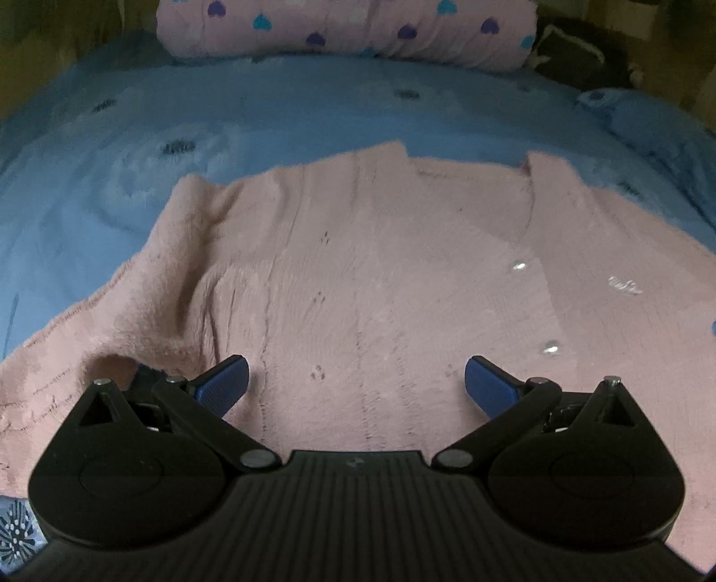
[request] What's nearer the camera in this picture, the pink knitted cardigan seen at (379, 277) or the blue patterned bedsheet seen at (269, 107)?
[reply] The pink knitted cardigan
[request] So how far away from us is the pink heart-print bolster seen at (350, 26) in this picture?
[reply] 53.8 cm
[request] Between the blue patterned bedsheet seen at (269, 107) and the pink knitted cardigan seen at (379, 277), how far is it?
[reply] 33.2 cm
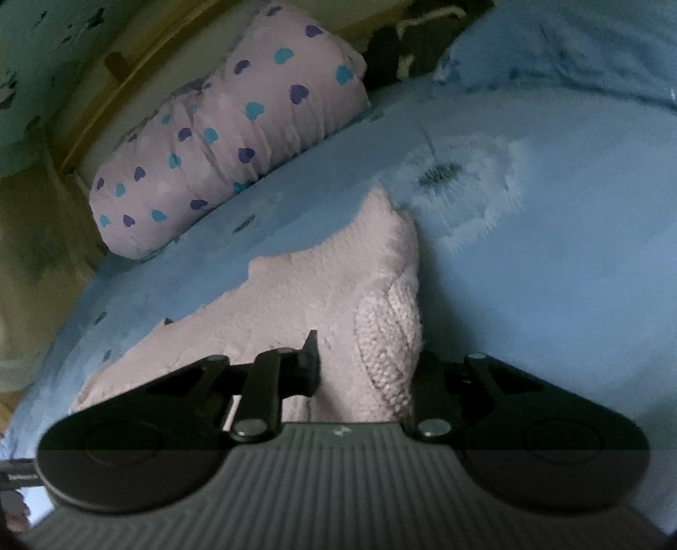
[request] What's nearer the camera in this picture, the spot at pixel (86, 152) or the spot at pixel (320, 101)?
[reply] The spot at pixel (320, 101)
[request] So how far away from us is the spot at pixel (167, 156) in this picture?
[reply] 66.0 cm
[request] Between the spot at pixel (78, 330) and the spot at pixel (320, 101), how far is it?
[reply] 107.7 cm
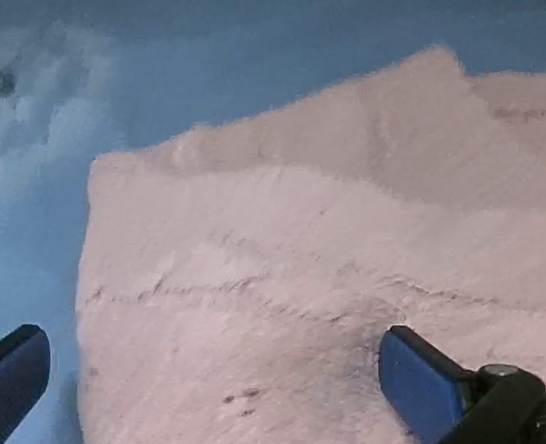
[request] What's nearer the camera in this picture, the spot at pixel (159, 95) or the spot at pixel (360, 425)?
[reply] The spot at pixel (360, 425)
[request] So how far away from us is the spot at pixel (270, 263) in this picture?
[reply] 16.8 cm
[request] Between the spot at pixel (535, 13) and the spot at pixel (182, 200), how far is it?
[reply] 27.7 cm
